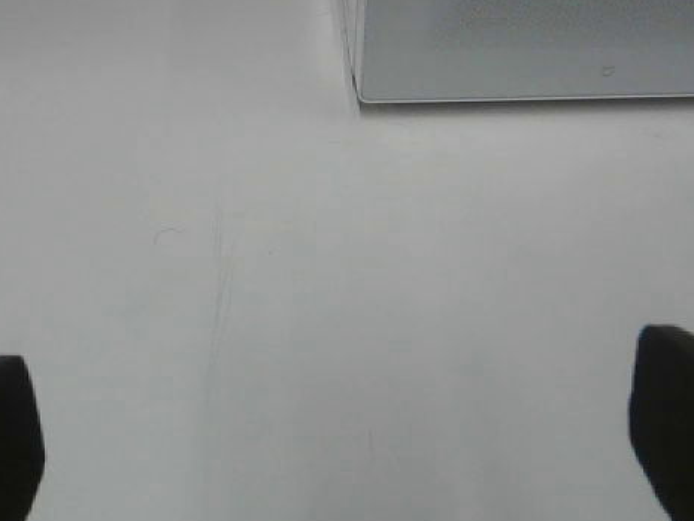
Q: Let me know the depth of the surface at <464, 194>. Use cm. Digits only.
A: 49.5
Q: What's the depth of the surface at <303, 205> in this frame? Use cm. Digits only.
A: 48.5
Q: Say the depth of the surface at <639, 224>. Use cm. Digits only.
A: 48.3
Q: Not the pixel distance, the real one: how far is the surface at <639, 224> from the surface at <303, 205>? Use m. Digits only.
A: 0.219
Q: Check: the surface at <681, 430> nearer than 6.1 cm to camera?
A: nope
